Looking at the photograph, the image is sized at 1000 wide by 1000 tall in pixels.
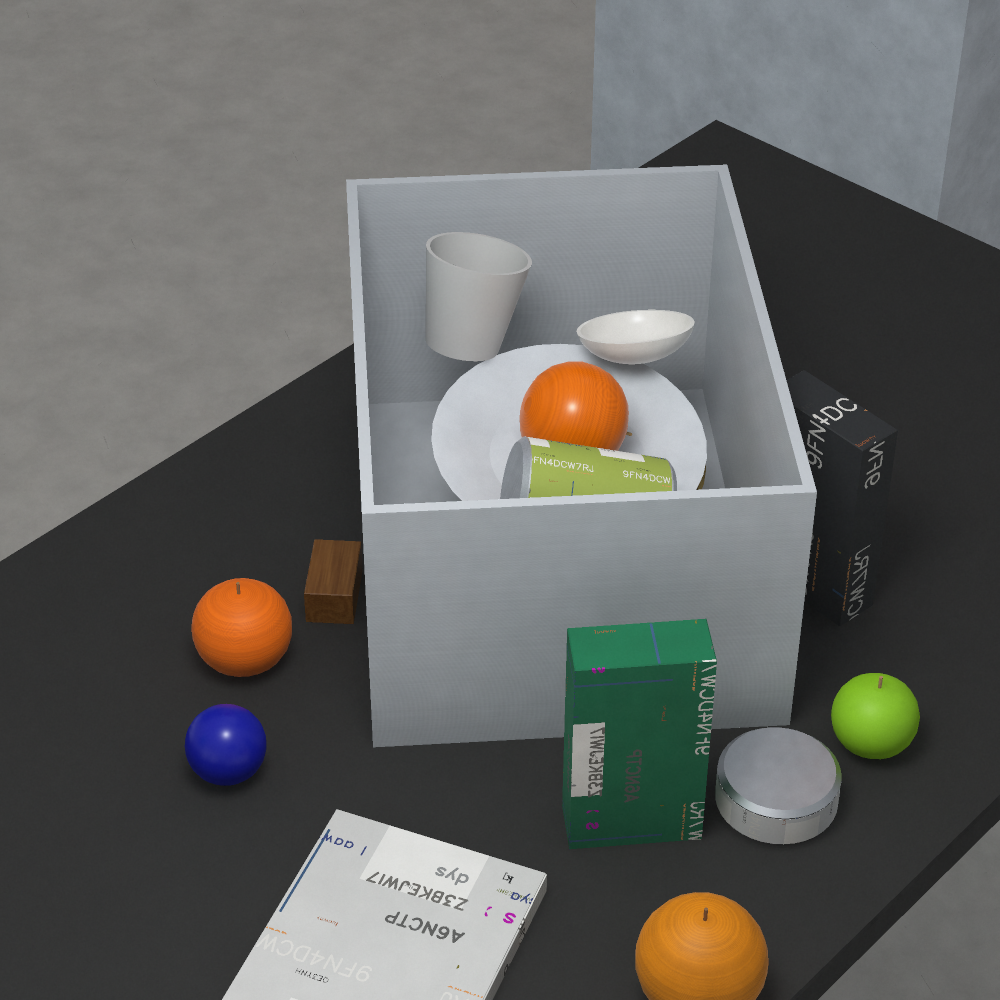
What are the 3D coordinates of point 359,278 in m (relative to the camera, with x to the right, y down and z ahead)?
(-0.104, -0.163, 1.739)

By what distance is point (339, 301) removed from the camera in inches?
131.36

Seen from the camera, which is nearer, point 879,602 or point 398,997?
point 398,997

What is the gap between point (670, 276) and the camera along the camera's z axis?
6.278 feet

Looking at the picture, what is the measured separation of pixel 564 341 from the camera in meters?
1.948

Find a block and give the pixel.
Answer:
(333,581)

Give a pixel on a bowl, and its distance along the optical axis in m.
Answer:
(636,335), 1.821 m

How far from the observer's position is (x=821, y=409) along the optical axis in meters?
1.698

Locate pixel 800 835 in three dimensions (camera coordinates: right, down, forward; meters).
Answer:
(0.204, 0.228, 1.602)

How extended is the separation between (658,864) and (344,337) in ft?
5.806

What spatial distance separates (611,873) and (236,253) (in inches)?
78.26

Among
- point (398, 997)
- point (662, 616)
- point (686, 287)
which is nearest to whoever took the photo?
point (398, 997)

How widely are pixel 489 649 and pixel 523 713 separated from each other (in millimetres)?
69

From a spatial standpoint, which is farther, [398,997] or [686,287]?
[686,287]

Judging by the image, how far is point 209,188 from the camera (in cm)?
355.7

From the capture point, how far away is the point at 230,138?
3665 mm

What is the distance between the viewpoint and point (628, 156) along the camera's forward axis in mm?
3376

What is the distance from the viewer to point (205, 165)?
3606 mm
